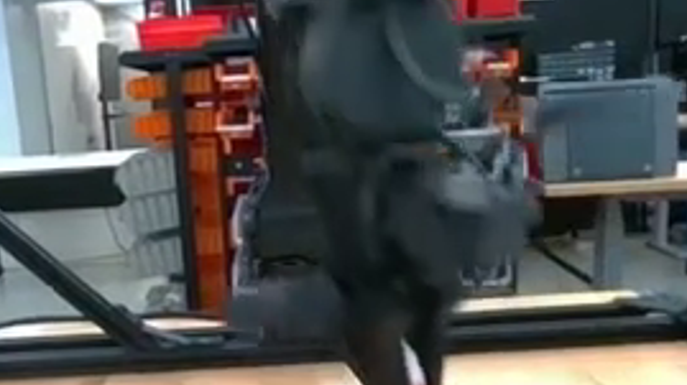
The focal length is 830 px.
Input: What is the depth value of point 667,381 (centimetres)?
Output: 68.6
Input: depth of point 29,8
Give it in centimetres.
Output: 465.6
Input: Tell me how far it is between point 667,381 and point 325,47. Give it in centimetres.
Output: 48.1
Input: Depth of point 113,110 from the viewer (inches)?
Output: 184.2
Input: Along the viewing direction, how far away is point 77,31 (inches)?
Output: 182.3
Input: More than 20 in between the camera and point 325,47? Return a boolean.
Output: False
